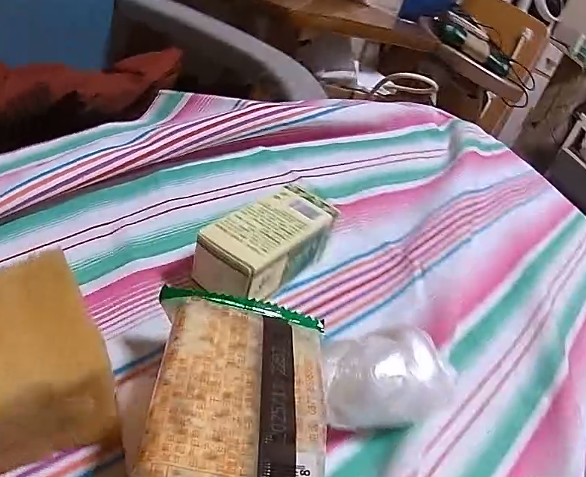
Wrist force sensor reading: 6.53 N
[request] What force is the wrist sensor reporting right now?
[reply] The wrist sensor is reporting 6.53 N.
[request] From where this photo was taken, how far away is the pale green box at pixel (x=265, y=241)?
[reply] It's roughly 19.2 cm from the lens.
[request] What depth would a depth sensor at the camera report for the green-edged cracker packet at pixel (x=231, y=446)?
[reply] About 9.9 cm from the camera.
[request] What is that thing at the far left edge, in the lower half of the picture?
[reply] It's a flat-looking, brownish-yellow object, only partly in view.
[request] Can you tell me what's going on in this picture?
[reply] A small printed box, a packet that looks like crackers, a crumpled clear plastic bundle and a brownish-yellow object sit on a colorful striped cloth in a cluttered room.
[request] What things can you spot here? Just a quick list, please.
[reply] Striped cloth, small box, cracker-like packet, clear plastic bundle, brownish-yellow object, cluttered desk, cables
